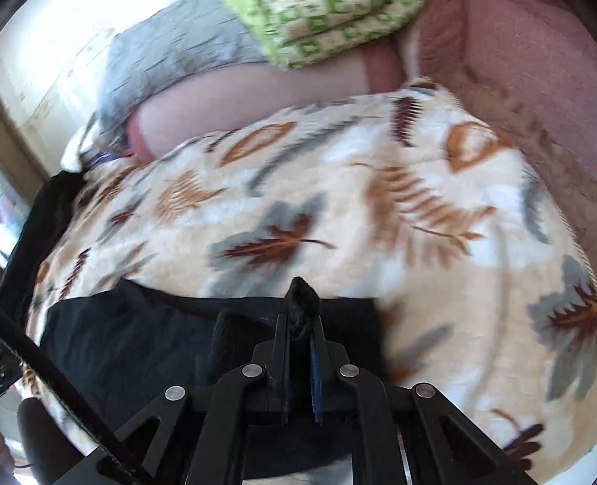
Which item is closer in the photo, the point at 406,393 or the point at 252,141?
the point at 406,393

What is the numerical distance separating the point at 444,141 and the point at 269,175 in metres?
0.267

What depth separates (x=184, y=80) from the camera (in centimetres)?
50.1

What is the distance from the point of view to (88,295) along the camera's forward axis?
31.0 centimetres

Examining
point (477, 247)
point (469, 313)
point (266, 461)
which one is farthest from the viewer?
point (477, 247)

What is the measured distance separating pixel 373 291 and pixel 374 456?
16.6cm

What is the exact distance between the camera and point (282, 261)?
24.7 cm

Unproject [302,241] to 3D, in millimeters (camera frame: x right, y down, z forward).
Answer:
(4, -1, 255)

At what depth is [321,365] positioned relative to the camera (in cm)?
7.1

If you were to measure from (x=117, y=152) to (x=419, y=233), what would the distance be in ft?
2.817

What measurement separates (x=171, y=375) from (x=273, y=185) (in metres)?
0.260

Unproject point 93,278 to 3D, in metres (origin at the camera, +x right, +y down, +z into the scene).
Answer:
(-0.373, 0.058, 0.334)

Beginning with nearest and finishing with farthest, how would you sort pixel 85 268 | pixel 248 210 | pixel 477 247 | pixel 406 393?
pixel 406 393 → pixel 477 247 → pixel 248 210 → pixel 85 268

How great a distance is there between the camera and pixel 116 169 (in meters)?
0.604

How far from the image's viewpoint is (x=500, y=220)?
0.196 metres

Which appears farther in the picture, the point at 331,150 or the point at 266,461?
the point at 331,150

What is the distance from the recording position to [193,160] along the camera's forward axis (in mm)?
470

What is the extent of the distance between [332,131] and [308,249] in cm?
24.1

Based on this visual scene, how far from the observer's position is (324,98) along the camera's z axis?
0.514 m

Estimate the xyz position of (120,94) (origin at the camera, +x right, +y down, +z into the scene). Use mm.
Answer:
(-500, -434, 473)

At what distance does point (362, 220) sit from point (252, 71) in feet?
1.585

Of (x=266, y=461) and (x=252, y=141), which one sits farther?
(x=252, y=141)

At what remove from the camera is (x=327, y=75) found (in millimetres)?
471
